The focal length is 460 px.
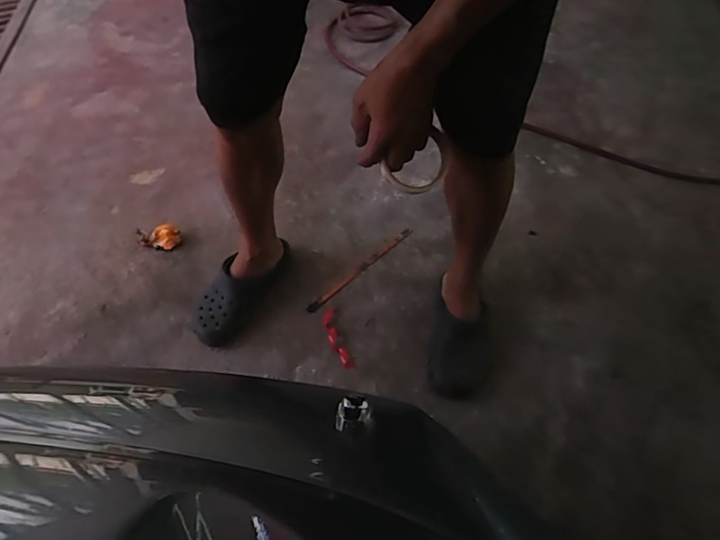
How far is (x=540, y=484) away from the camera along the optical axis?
785 mm

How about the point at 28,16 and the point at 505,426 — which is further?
the point at 28,16

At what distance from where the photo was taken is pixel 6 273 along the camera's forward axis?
41.01 inches

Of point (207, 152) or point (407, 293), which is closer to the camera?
point (407, 293)

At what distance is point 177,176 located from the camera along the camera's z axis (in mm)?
1205

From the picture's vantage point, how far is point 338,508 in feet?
0.846

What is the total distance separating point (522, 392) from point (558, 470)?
16.9cm

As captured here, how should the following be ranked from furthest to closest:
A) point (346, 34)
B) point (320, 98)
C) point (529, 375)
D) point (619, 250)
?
point (346, 34)
point (320, 98)
point (619, 250)
point (529, 375)

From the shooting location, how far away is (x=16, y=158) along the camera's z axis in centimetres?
124.5

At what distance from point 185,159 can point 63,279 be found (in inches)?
16.56

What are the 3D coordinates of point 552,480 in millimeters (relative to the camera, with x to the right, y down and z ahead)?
(331, 361, 791)

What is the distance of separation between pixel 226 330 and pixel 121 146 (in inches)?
27.41

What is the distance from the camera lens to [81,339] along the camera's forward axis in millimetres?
957

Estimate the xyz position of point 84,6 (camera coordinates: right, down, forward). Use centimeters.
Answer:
(-102.3, -97.7, 170.9)

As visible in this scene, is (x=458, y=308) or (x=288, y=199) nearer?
(x=458, y=308)

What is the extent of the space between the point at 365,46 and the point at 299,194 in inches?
28.49

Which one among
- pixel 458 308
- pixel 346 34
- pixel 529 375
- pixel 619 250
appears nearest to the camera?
pixel 458 308

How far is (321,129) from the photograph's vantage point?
1.313 m

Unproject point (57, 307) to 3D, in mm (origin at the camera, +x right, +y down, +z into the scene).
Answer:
(-657, 82, 1000)

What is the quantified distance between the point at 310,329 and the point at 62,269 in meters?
0.594

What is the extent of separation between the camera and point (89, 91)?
1.422 metres

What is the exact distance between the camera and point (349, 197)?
1178 millimetres

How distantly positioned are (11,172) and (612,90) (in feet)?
6.027
